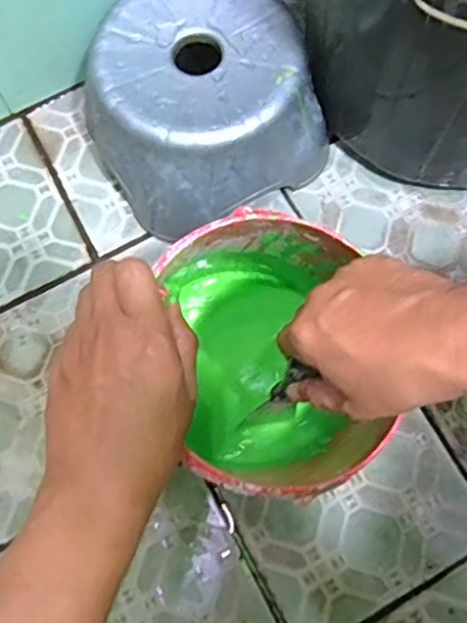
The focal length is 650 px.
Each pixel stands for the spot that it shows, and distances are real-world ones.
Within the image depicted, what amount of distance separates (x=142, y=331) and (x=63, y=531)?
0.335 feet

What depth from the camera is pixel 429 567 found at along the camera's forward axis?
1.836 ft

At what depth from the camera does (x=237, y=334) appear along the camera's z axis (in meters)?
0.570

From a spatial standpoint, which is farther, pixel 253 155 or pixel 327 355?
pixel 253 155

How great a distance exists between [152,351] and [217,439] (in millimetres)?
231

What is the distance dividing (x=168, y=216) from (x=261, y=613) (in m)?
0.356

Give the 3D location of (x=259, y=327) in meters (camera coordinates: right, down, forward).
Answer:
(0.023, 0.014, 0.571)

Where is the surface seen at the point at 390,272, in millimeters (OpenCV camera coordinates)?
(86, -21, 356)

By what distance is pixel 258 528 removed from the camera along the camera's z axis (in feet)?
1.873

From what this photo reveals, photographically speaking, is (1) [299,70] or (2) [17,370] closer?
(1) [299,70]

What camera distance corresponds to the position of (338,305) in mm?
351

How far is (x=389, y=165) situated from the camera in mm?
646

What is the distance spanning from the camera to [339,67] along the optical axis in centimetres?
56.8

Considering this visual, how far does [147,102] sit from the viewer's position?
1.795 ft

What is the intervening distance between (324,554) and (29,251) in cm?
40.0

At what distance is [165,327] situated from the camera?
1.133ft

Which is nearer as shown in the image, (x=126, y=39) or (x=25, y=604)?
(x=25, y=604)

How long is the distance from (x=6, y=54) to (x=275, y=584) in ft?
1.788

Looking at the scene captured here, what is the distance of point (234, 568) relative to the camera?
1.858ft

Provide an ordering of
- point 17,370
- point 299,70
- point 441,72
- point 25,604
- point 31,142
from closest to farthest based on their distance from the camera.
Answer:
1. point 25,604
2. point 441,72
3. point 299,70
4. point 17,370
5. point 31,142

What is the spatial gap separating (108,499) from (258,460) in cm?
22.2

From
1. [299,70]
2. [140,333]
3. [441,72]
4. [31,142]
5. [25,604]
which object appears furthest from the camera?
[31,142]

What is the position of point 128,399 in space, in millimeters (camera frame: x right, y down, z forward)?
(-53, 44, 330)
